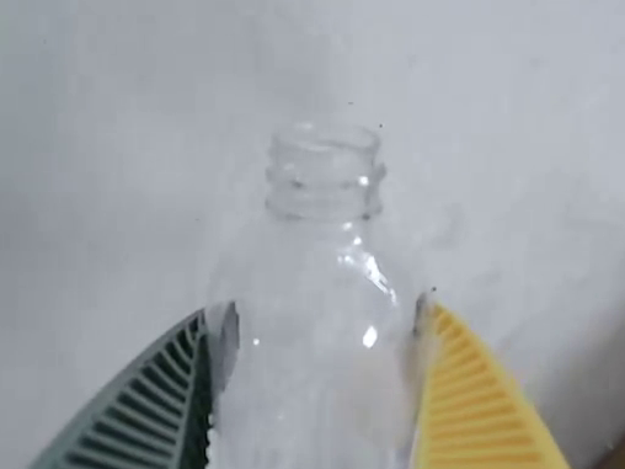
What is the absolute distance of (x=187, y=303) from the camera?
17.8 centimetres

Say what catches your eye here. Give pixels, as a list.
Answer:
- clear bottle (325, 219)

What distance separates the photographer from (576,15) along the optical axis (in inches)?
7.24

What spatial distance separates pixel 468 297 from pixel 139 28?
136 mm

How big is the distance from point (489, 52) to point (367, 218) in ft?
0.219

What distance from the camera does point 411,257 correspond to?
0.186 meters

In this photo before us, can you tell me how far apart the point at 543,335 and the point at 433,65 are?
0.326 feet

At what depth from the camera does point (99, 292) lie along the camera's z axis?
0.570 feet

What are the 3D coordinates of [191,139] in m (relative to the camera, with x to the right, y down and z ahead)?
(-0.038, -0.030, 0.172)

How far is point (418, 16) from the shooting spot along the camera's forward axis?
17.7 centimetres

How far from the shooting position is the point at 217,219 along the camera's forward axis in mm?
176

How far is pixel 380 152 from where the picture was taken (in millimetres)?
180

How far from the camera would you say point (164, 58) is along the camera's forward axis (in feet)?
0.551

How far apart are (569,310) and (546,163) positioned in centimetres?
5.2

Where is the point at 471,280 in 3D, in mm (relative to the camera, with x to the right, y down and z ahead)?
(54, 15, 190)
